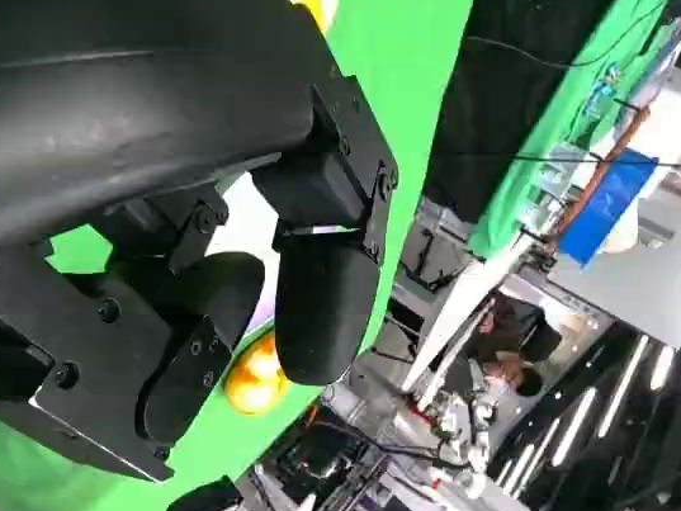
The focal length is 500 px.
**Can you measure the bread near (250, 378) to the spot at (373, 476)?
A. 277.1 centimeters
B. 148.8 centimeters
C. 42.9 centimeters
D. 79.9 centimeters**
A

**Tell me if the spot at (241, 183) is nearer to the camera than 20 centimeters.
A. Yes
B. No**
B

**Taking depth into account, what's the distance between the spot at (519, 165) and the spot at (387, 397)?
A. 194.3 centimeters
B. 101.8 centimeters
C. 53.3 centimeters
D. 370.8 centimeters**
A

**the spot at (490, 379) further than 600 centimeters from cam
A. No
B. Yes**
A

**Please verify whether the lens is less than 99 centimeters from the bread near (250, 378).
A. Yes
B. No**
A

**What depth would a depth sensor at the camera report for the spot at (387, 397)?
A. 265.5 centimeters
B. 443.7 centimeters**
A

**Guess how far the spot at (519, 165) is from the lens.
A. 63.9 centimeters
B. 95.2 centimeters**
B

